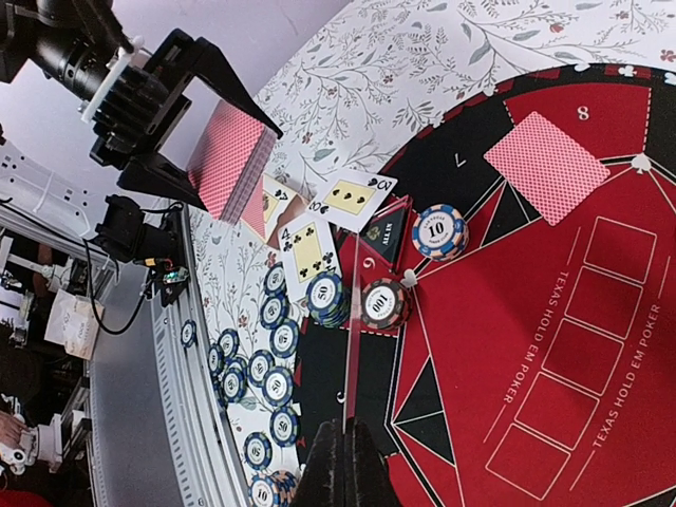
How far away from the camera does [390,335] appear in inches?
10.75

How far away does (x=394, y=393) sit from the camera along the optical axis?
253 mm

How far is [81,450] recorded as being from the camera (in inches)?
25.45

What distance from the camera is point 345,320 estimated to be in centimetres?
30.3

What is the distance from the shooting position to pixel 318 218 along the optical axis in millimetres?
361

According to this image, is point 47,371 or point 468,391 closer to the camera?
point 468,391

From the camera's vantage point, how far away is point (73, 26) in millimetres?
152

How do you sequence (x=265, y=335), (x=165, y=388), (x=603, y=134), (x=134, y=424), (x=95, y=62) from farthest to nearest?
(x=134, y=424) → (x=165, y=388) → (x=265, y=335) → (x=603, y=134) → (x=95, y=62)

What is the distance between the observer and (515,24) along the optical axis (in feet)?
0.97

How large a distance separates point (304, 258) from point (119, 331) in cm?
50.6

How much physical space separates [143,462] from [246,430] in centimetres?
27.2

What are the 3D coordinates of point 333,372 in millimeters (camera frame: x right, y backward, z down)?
(-6, -293, 102)

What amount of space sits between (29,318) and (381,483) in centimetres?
382.5

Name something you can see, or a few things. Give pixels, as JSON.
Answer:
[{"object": "single card", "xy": [349, 350]}]

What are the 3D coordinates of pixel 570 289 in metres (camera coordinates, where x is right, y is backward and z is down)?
(0.150, -0.200, 0.025)

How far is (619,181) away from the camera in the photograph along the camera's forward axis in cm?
19.7

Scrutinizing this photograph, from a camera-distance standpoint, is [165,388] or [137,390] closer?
[165,388]

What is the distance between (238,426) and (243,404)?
0.03 meters
